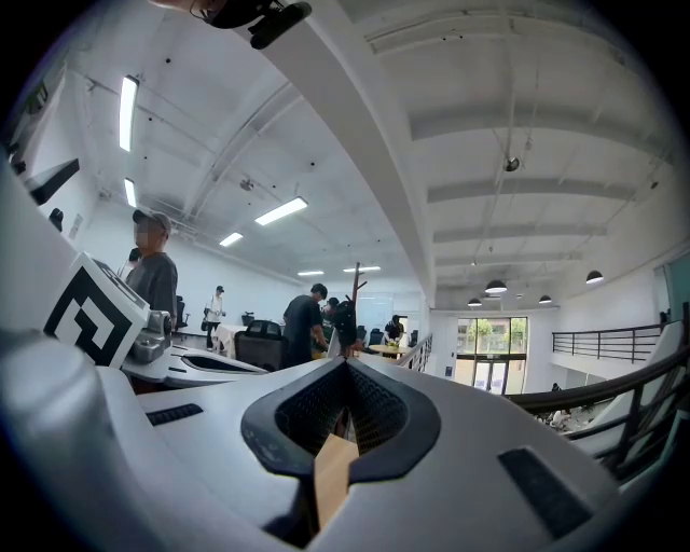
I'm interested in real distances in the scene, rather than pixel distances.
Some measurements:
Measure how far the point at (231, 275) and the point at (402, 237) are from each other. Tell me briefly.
Around 5.1 m, point to point.
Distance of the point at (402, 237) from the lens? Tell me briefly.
Somewhere near 1.6 m.
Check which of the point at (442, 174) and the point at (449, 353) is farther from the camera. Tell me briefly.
Probably the point at (449, 353).
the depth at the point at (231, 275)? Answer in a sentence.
The camera is 4.5 m from the point at (231, 275).
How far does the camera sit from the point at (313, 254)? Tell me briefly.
Roughly 6.0 m.
